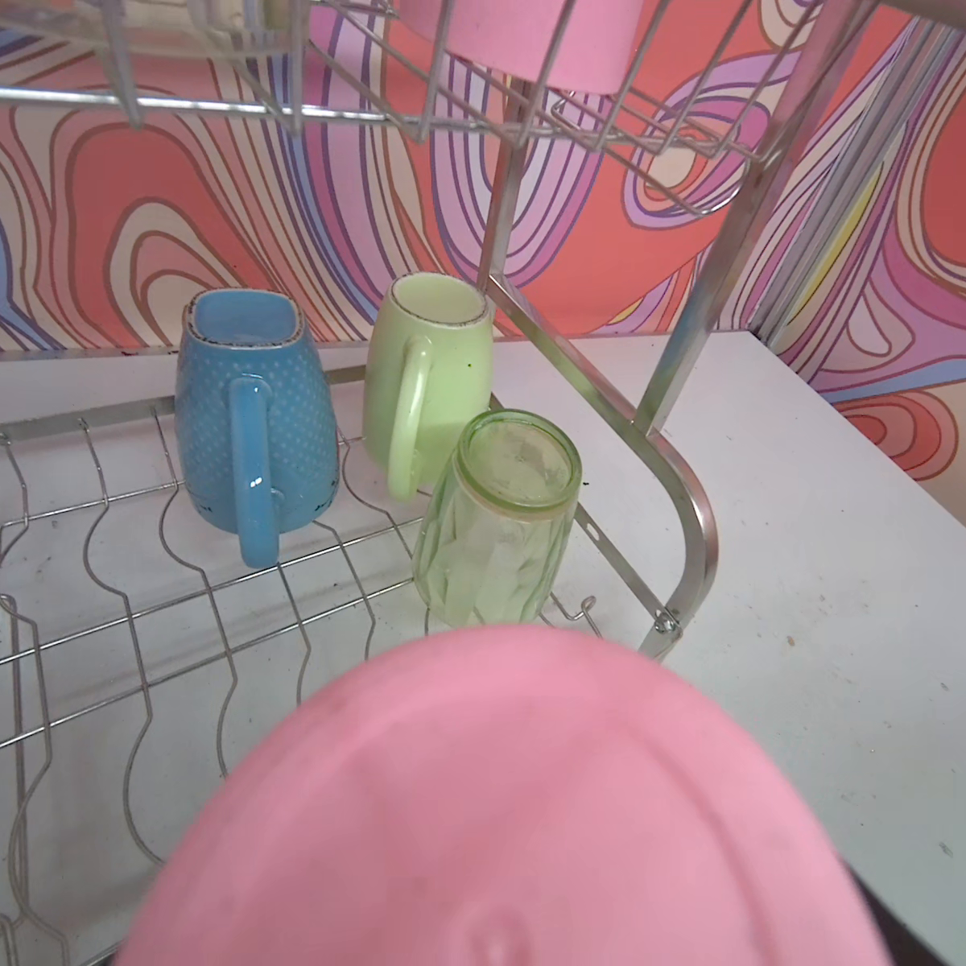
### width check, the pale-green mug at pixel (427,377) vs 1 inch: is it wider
yes

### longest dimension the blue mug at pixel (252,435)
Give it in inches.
5.0

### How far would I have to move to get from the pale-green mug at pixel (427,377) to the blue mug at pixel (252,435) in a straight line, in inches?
3.7

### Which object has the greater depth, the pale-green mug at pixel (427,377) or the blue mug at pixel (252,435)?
pale-green mug

